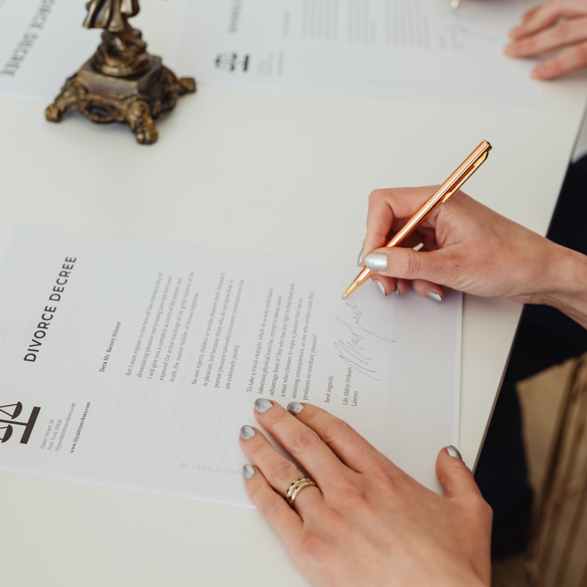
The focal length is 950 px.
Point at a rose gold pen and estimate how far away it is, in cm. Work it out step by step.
Position in the image: (431, 204)
Opposite edges: (343, 296), (489, 144)
Span in the image = sqrt((489 - 343)**2 + (296 - 144)**2) = 211 px
True span ~ 11.7 cm
Depth = focal length * true span / span in the image = 950 * 11.7 / 211 = 52.7 cm
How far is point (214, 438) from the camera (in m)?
0.486
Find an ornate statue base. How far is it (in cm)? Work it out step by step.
Position in the image: (122, 98)
Opposite edges: (46, 108), (196, 89)
Span in the image = sqrt((196 - 46)**2 + (108 - 89)**2) = 151 px
True span ~ 10.3 cm
Depth = focal length * true span / span in the image = 950 * 10.3 / 151 = 64.8 cm
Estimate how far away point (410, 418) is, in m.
0.499
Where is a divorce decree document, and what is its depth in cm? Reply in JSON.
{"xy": [181, 363], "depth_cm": 51.4}
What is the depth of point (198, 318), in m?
0.534
